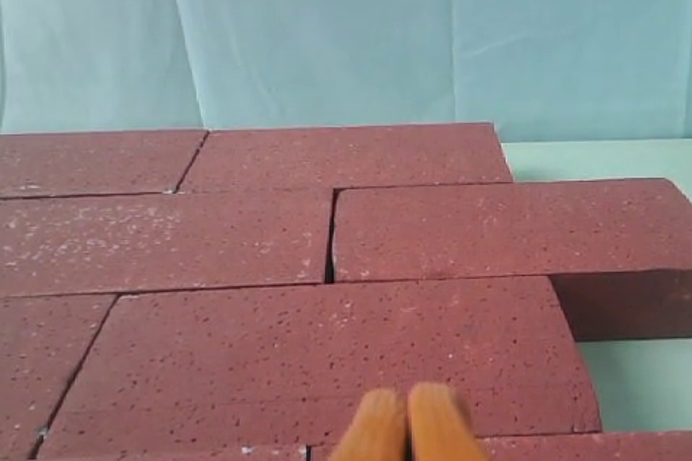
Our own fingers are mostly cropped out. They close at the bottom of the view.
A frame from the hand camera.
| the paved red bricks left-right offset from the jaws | Left: 3.9 cm. |
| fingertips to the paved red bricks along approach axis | 20.9 cm. |
